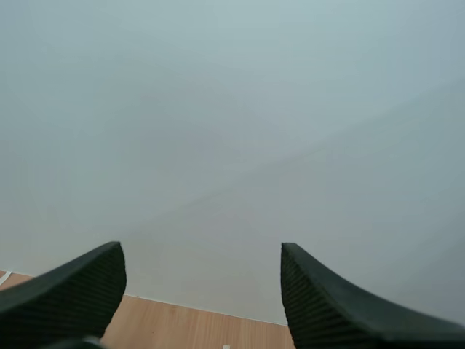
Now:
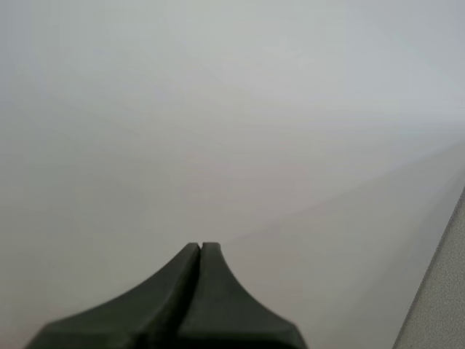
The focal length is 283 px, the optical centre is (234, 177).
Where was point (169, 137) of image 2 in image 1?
[238, 0]
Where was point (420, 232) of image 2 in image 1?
out of view
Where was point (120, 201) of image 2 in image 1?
[183, 96]
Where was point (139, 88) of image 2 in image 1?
out of view
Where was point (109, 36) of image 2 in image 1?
out of view
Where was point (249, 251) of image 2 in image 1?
[343, 153]
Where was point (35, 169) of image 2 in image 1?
[86, 64]
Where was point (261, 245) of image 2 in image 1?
[359, 145]
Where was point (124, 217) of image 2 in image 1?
[190, 116]
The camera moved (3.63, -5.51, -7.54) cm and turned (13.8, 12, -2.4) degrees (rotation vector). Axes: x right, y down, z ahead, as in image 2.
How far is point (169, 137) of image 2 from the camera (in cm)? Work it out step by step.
Same point in image 1: (238, 0)
Lens distortion: small
With the camera's turn undone = (238, 0) rotated by (-13.8, -12, 2.4) degrees = (186, 81)
Shift in y = 81 - 137 = -56 px
Pixels from centre = 81 - 177 = -96 px
Depth = (focal length × move down - pixels from centre × move ahead) / shift = (283 × (-5.51) - (-96) × (-7.54)) / (-56) = (-1559.33 - 723.84) / (-56) = -2283.17 / (-56) = 40.8 cm
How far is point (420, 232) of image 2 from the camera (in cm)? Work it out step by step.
Same point in image 1: out of view, so can't triangulate
Depth ≈ 46.9 cm
